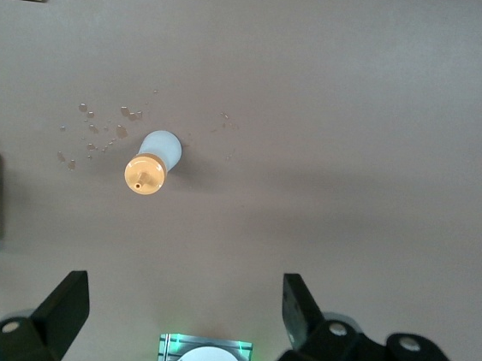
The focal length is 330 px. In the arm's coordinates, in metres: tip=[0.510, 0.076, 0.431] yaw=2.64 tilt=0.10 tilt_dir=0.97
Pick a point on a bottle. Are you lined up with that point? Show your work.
Bottle: at (159, 154)
Spot straight below the gripper: (204, 140)
Offset right in the image ≈ -0.061 m
Offset up in the image ≈ -0.001 m
Image right, in the arm's axes = (cos(yaw), sin(yaw)) = (cos(2.64), sin(2.64)) = (-0.877, 0.481)
Image up, in the arm's axes = (-sin(yaw), cos(yaw)) = (-0.481, -0.877)
Move = offset right × image right + offset up × image up = -0.061 × (-0.877, 0.481) + (-0.001) × (-0.481, -0.877) = (0.054, -0.028) m
New position = tip + move = (0.510, 0.076) + (0.054, -0.028) = (0.564, 0.048) m
Length of the move = √(0.054² + (-0.028)²) = 0.061 m
Lined up (within 0.02 m)? 0.061 ≥ 0.02, so no
